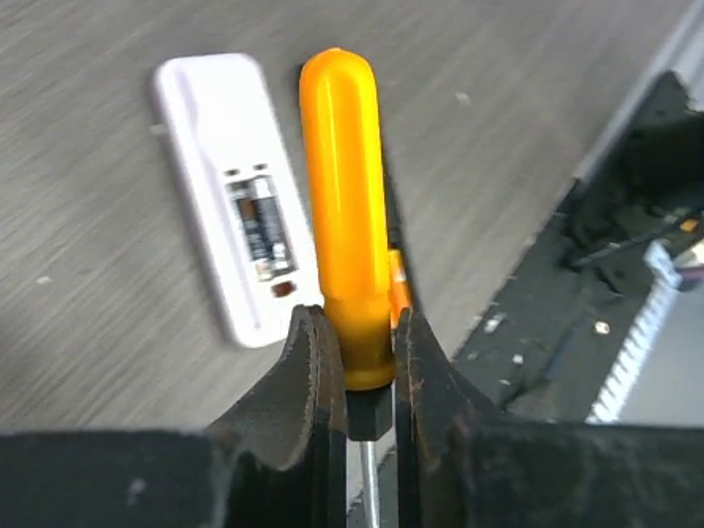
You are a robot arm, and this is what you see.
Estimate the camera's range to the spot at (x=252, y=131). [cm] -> 27.9 cm.
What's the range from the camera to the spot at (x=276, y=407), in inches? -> 3.5 in.
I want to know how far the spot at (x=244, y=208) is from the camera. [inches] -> 10.8 in.
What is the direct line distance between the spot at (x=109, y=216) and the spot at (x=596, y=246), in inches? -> 11.8 in.
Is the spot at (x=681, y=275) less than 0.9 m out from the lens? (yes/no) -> Yes.
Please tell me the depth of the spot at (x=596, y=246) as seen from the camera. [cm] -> 40.5 cm.
